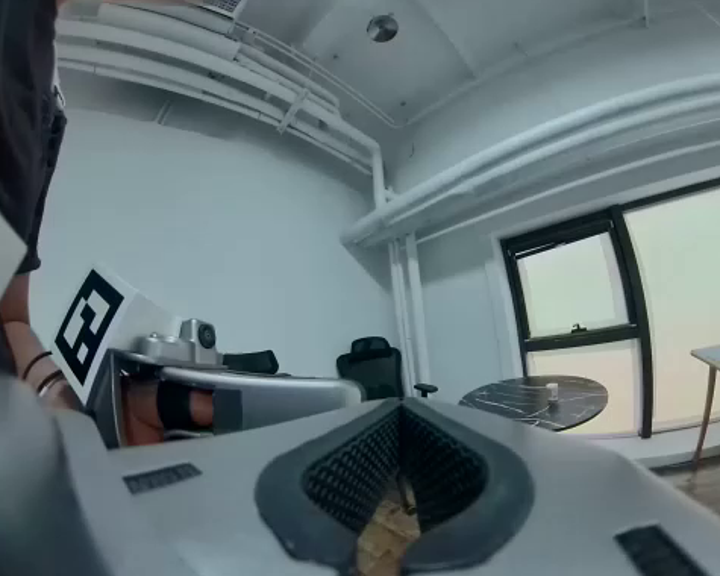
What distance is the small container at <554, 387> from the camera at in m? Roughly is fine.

0.8 m

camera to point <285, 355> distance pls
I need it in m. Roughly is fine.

1.5 m

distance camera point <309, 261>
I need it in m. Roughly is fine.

1.8 m

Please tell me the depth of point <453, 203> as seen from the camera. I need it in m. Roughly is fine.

1.4 m

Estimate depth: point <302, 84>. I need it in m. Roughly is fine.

1.4 m

